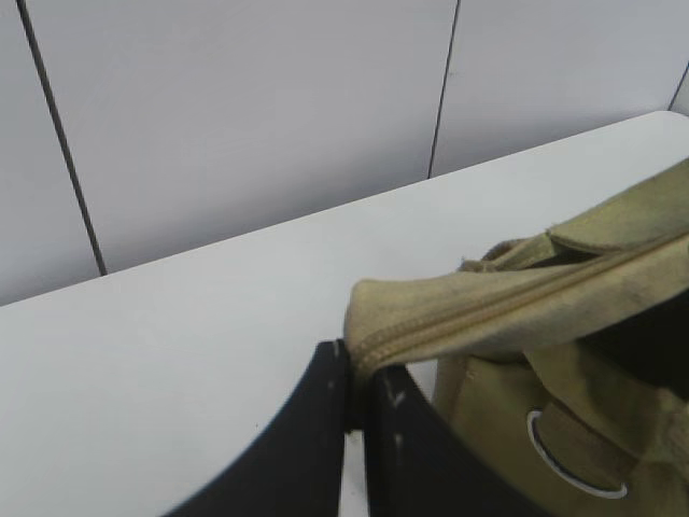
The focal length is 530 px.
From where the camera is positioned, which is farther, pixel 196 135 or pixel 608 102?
pixel 608 102

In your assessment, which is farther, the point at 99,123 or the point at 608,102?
the point at 608,102

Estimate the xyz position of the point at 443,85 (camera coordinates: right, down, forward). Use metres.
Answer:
(0.104, -0.164, 0.562)

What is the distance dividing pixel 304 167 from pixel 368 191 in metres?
0.097

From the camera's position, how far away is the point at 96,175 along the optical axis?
42.2 centimetres

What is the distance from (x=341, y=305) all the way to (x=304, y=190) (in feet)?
0.558

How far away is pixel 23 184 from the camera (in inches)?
15.32

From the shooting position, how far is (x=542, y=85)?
0.643 meters

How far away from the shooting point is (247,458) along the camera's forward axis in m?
0.075

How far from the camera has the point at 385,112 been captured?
542mm

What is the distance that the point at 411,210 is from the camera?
20.54 inches

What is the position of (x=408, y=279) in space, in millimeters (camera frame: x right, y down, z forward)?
(54, 32, 444)

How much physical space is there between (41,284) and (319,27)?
1.029ft

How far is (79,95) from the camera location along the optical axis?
382mm

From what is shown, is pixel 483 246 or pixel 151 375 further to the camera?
pixel 483 246

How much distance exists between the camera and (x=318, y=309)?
41.2 centimetres

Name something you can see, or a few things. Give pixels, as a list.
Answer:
- metal ring (550, 461)

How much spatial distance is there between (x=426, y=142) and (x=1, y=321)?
0.436 m
